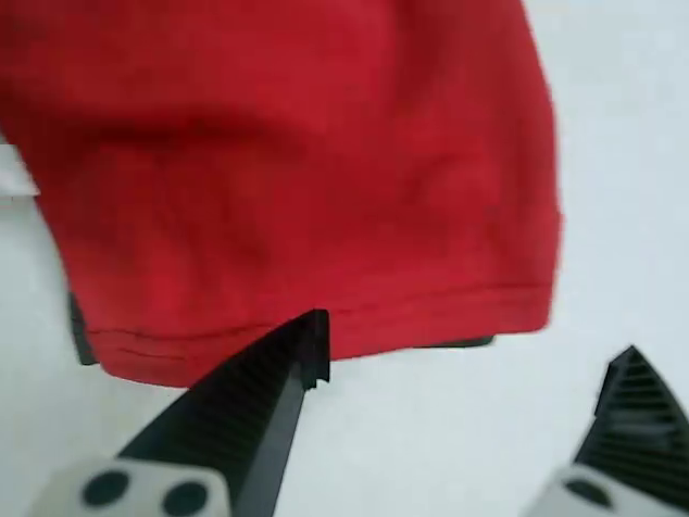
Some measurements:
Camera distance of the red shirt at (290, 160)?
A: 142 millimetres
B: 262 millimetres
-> A
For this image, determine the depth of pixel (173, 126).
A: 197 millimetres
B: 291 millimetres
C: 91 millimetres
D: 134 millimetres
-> D
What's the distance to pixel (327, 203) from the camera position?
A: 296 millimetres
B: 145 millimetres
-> B
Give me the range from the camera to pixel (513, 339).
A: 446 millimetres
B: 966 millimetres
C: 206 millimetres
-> C
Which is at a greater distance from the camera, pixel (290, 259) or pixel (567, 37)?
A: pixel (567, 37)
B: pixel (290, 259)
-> A
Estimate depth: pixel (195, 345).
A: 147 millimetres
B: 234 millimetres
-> A
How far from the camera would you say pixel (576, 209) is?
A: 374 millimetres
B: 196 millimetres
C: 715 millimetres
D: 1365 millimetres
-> B
